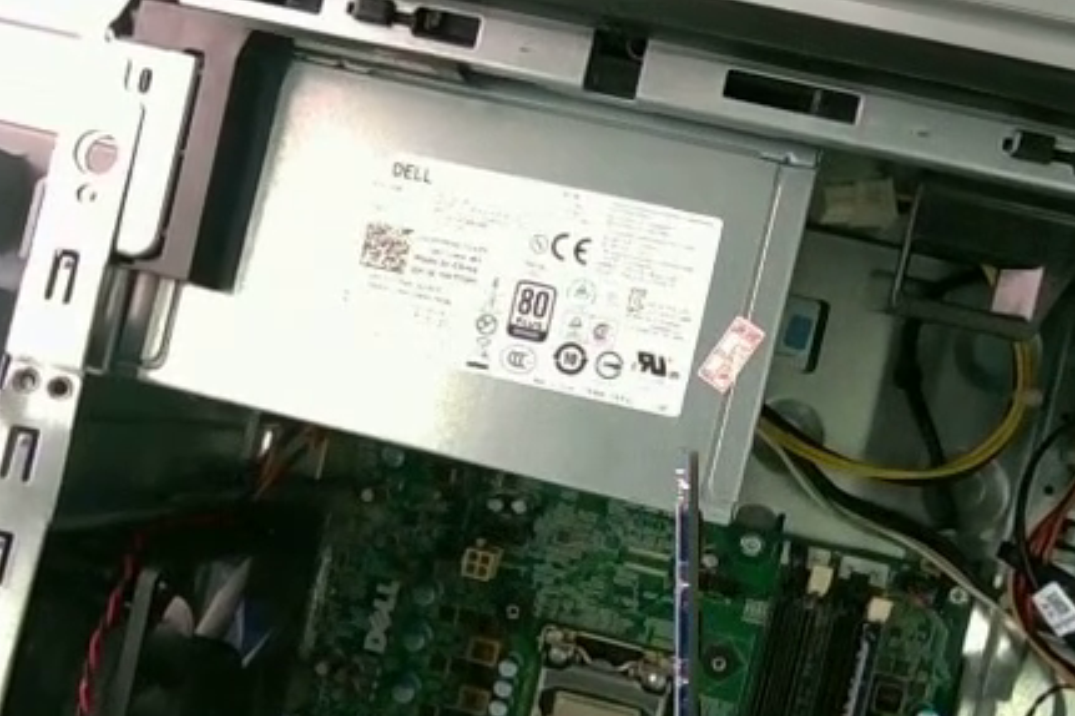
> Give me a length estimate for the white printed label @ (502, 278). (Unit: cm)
7.7 centimeters.
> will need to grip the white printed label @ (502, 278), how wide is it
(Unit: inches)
1.7 inches.
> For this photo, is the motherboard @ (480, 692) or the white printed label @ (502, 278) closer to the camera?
The white printed label.
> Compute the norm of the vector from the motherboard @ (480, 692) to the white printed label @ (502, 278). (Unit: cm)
18.7 centimeters.
